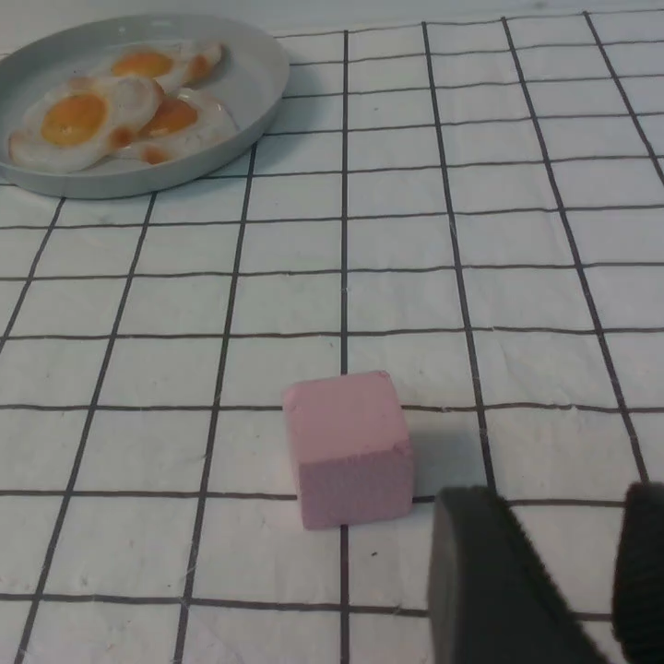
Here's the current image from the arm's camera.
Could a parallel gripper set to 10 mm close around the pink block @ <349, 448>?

No.

